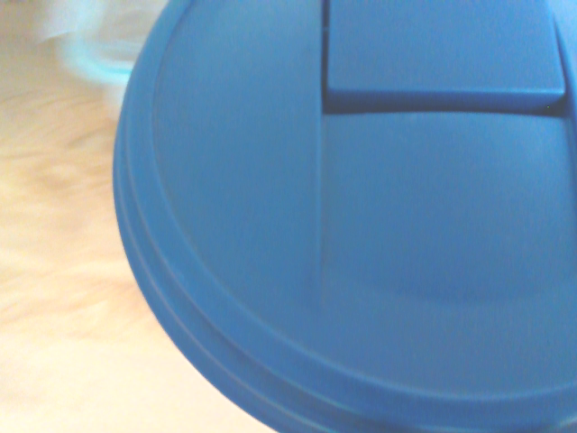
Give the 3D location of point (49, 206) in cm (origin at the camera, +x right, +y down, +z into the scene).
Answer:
(-17.9, -0.4, 41.0)

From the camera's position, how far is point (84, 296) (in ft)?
1.276

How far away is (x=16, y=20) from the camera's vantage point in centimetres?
46.8

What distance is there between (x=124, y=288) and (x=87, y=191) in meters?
0.082

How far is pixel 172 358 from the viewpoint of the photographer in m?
0.377

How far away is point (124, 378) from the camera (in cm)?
37.2

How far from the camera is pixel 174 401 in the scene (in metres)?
0.369

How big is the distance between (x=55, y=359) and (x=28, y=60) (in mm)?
245

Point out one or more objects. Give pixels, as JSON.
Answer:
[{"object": "blue lid", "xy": [361, 225]}]

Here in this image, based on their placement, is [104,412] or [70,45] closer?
[104,412]

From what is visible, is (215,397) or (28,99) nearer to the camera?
(215,397)

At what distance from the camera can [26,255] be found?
397 millimetres

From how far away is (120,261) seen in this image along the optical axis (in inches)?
15.70

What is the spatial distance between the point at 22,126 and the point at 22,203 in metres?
0.065

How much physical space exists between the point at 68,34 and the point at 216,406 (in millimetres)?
323

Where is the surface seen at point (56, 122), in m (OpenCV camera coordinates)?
(-0.184, -0.071, 0.435)

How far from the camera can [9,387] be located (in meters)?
0.366

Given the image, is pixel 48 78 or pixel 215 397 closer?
pixel 215 397
